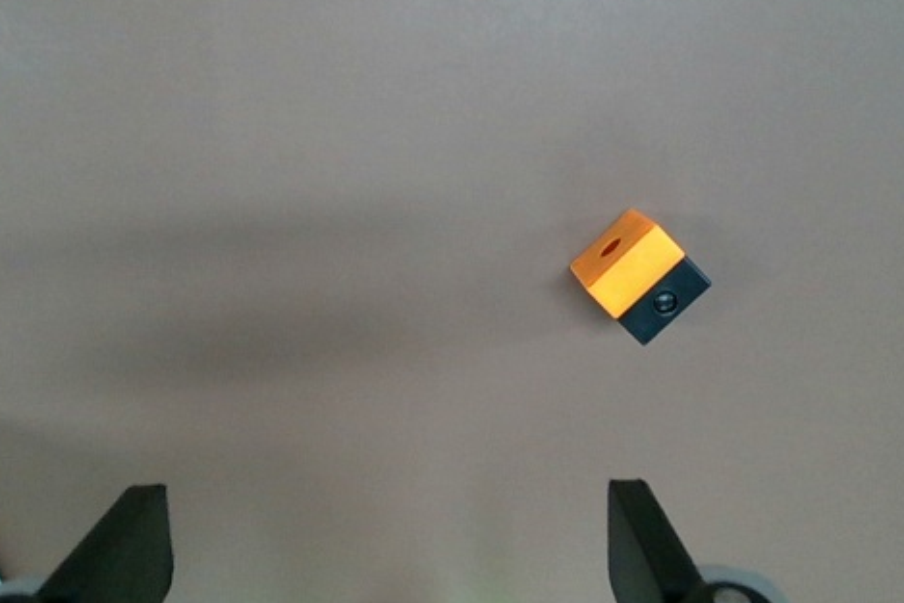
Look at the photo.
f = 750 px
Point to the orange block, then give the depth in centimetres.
[637, 272], 56.0 cm
